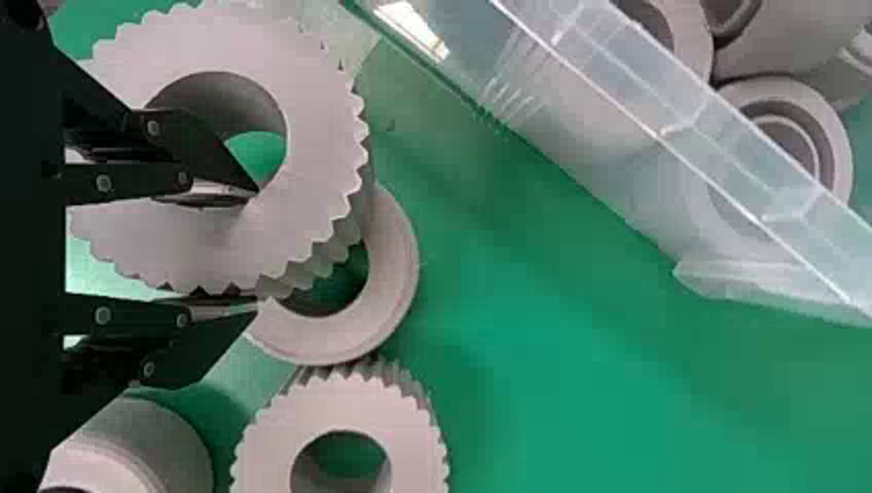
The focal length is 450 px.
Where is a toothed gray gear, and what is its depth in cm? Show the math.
Location: (360, 397)
Opposite edges: (251, 425), (437, 425)
Span in the image = 437 − 251 = 186 px
Physical span ≈ 8.8 cm
Distance from the camera = focal length × physical span ÷ span in the image = 450 × 8.8 ÷ 186 = 21.3 cm
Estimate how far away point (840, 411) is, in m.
0.295
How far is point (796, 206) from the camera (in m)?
0.140
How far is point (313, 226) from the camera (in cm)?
14.4
